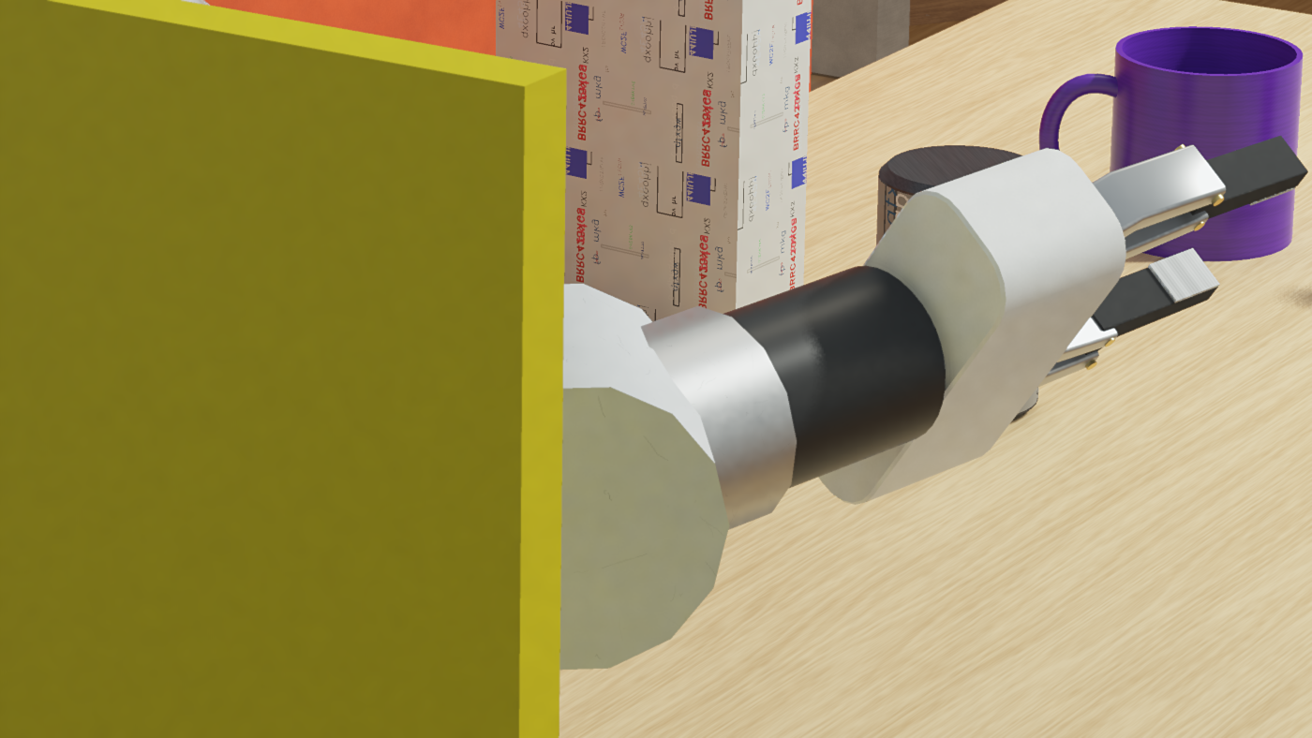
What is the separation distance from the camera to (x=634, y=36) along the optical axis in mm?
2329

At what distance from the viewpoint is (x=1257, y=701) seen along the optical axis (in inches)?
76.91

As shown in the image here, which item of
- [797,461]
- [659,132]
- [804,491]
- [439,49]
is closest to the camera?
[439,49]

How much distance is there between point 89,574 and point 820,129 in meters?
1.318

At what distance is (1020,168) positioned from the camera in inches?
69.19

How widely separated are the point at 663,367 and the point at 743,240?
65.4cm

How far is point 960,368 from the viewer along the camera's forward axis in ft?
5.746

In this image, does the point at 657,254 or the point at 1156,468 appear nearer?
the point at 1156,468

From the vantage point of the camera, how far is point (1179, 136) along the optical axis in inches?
96.90

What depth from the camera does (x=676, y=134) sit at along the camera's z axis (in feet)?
7.646

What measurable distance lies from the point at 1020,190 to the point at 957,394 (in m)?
0.076

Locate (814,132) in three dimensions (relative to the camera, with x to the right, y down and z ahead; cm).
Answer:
(8.3, -12.4, 267.9)

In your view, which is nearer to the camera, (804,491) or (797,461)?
(797,461)

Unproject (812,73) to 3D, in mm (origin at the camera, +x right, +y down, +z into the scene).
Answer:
(172, -327, 5656)

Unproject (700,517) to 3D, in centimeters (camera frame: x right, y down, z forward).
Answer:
(1.4, 4.8, 164.2)

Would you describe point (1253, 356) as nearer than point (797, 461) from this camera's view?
No

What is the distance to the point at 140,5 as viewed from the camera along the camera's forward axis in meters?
1.351

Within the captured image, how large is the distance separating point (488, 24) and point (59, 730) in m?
1.397

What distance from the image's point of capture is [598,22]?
92.11 inches

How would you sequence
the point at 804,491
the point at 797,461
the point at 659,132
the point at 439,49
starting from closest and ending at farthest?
1. the point at 439,49
2. the point at 797,461
3. the point at 804,491
4. the point at 659,132

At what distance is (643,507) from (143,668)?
0.910ft

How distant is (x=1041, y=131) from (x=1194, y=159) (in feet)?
2.238

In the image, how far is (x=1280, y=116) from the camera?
2.469 metres
